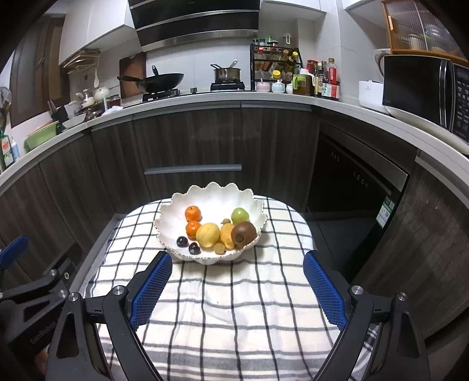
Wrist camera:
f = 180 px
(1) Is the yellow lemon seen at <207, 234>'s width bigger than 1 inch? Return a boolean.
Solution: true
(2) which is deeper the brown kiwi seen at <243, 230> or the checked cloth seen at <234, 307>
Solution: brown kiwi
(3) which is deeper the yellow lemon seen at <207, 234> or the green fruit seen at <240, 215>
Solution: green fruit
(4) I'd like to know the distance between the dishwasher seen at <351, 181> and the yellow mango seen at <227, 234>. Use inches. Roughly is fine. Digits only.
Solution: 19
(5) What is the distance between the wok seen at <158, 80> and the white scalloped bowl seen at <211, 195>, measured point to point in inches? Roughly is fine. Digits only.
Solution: 33
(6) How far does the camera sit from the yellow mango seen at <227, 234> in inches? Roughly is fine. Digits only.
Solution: 16
